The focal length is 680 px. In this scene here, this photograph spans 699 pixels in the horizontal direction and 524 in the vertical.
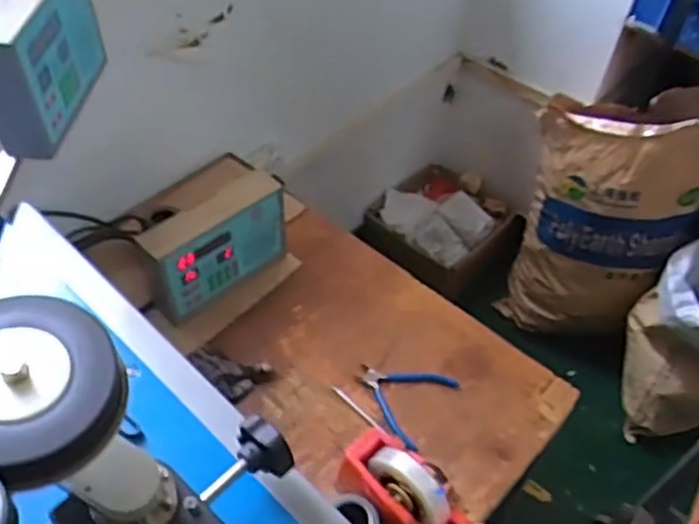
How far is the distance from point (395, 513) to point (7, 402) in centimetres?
48.2

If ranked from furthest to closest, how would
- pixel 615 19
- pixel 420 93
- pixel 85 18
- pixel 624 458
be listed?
pixel 420 93, pixel 624 458, pixel 615 19, pixel 85 18

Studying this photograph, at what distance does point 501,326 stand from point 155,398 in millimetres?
1373

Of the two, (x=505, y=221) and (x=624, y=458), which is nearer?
(x=624, y=458)

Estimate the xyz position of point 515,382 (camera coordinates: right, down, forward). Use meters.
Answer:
(0.244, 0.178, 0.989)

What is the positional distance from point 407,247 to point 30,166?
99.0 cm

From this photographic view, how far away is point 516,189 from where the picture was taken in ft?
5.990

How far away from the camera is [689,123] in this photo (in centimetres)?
134.4

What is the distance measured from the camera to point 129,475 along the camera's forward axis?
53.5cm

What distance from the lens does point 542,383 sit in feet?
3.259

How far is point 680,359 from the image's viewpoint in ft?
5.018

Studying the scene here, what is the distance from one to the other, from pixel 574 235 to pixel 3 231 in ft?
3.931

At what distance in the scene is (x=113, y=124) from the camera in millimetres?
1076

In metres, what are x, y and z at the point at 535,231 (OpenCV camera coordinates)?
(0.455, -0.074, 1.657)

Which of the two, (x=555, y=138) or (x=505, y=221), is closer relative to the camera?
(x=555, y=138)

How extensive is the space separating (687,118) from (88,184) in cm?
112.8

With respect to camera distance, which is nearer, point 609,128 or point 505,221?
point 609,128

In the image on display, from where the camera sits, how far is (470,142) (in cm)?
188.0

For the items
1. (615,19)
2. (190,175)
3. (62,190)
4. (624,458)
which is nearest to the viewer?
(62,190)

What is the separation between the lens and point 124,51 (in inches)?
40.96

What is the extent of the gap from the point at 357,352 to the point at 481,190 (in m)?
1.032

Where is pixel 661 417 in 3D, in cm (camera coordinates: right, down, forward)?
(74.0, 36.9, 157.9)

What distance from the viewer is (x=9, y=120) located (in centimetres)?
77.7
